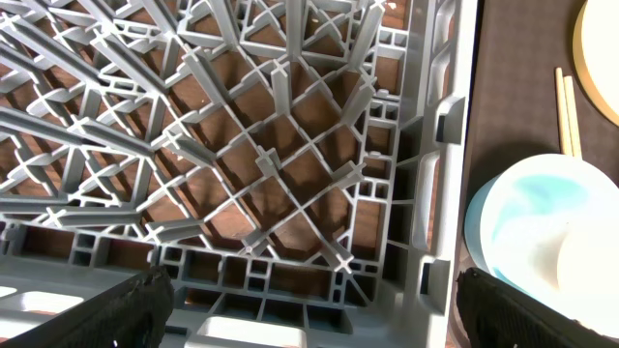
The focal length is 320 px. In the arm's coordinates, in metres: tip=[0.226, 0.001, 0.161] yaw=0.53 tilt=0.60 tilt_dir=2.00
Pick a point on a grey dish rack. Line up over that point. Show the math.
Grey dish rack: at (289, 184)
Going straight down, the gripper lands at: (295, 242)
Offset right in the picture ≈ -0.006 m
Offset up in the picture ≈ 0.049 m
Picture right, in the arm's axes = (cos(yaw), sin(yaw)) = (cos(0.53), sin(0.53)) = (0.863, 0.506)
Picture up, in the arm's axes = (-sin(yaw), cos(yaw)) = (-0.506, 0.863)
Move = offset right · picture right + offset up · picture up = -0.006 · (0.863, 0.506) + 0.049 · (-0.506, 0.863) = (-0.030, 0.039) m
Target = tip + move = (0.226, 0.001) + (-0.030, 0.039) = (0.196, 0.040) m
Length of the move = √((-0.030)² + 0.039²) = 0.049 m
Already lined up (within 0.02 m)? 0.049 ≥ 0.02, so no
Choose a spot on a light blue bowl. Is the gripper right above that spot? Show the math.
Light blue bowl: at (528, 209)
Going straight down, the gripper lands at: (295, 242)
Offset right in the picture ≈ 0.201 m
Offset up in the picture ≈ 0.031 m
Picture right, in the arm's axes = (cos(yaw), sin(yaw)) = (cos(0.53), sin(0.53)) = (0.863, 0.506)
Picture up, in the arm's axes = (-sin(yaw), cos(yaw)) = (-0.506, 0.863)
Move = offset right · picture right + offset up · picture up = 0.201 · (0.863, 0.506) + 0.031 · (-0.506, 0.863) = (0.158, 0.128) m
Target = tip + move = (0.226, 0.001) + (0.158, 0.128) = (0.384, 0.129) m
Length of the move = √(0.158² + 0.128²) = 0.203 m
Lined up (within 0.02 m)? 0.203 ≥ 0.02, so no
